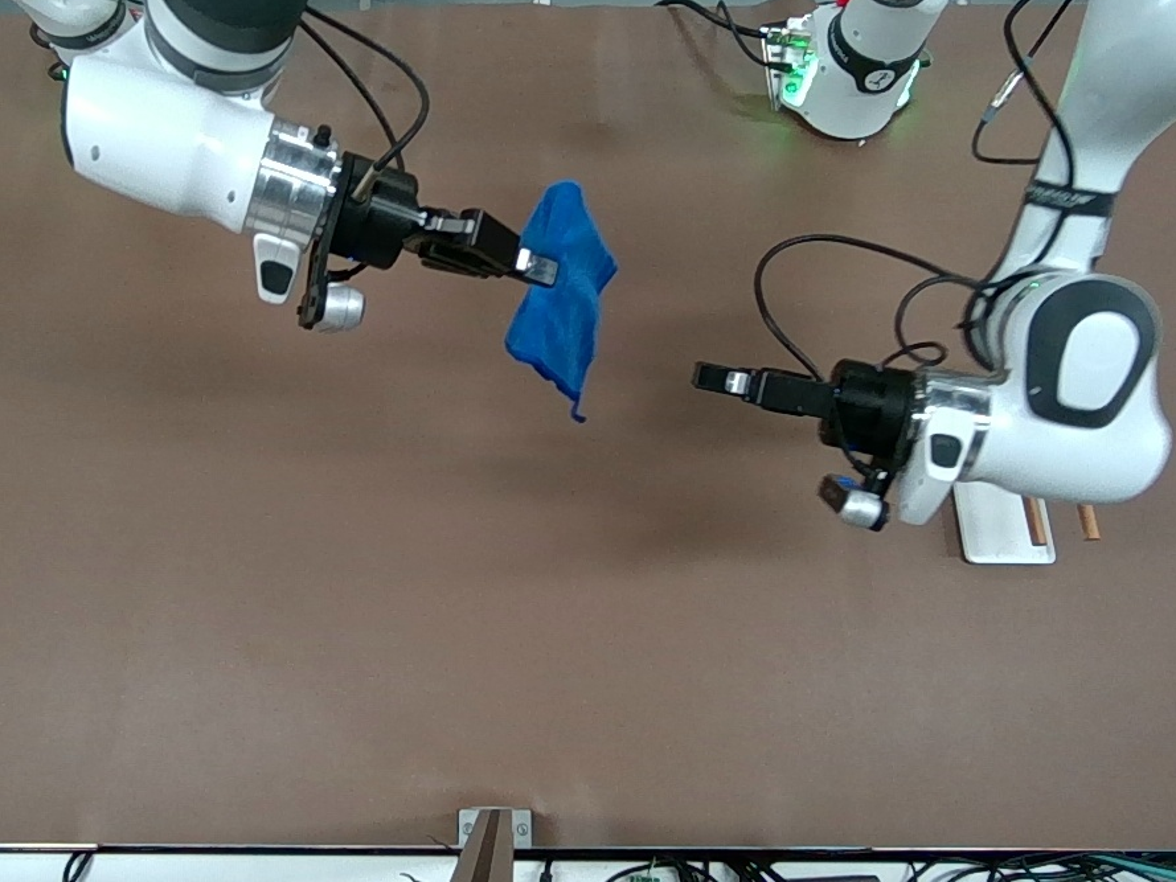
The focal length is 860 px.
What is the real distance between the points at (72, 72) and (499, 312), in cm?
71.5
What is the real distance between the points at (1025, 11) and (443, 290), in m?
1.038
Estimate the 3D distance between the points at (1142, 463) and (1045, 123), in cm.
86.8
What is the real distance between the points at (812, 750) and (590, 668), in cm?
26.6
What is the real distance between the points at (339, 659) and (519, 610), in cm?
22.4
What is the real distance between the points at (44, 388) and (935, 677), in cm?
119.1
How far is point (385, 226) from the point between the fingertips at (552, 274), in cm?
15.0
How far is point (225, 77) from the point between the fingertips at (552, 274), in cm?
28.0
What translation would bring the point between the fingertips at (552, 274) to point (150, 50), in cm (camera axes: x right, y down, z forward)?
-28.2, -13.5, -10.8
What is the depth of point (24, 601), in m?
1.072
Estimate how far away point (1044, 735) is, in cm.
99.2
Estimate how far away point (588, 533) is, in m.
1.086
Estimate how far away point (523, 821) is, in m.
0.958
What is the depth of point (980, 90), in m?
1.312
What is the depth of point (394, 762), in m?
0.996
